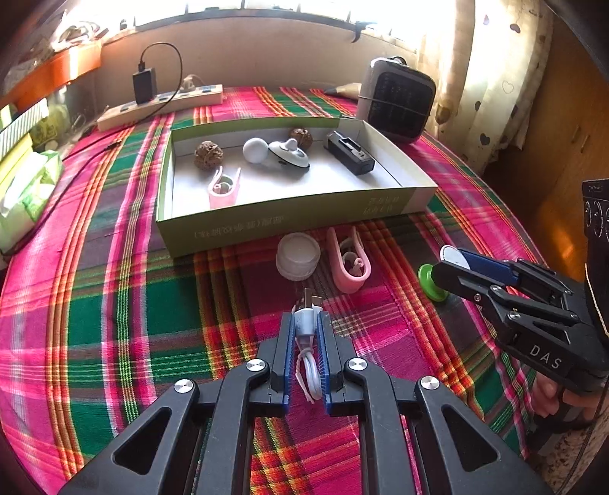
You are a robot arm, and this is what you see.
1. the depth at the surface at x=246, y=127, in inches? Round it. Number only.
9
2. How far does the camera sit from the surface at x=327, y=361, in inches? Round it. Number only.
3
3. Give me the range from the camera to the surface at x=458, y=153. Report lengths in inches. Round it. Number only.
29
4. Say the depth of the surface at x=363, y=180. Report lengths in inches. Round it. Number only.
9
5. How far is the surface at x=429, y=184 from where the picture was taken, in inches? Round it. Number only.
8
